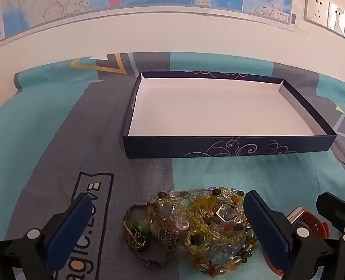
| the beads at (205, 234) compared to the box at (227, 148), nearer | beads |
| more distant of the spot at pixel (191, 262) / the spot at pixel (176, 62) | spot at pixel (176, 62) |
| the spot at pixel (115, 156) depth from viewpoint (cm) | 20.7 |
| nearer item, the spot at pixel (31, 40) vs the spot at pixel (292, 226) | spot at pixel (292, 226) |
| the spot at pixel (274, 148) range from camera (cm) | 20.6 |
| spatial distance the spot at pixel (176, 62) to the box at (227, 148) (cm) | 26.5 |
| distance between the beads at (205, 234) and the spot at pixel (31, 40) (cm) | 55.8 |
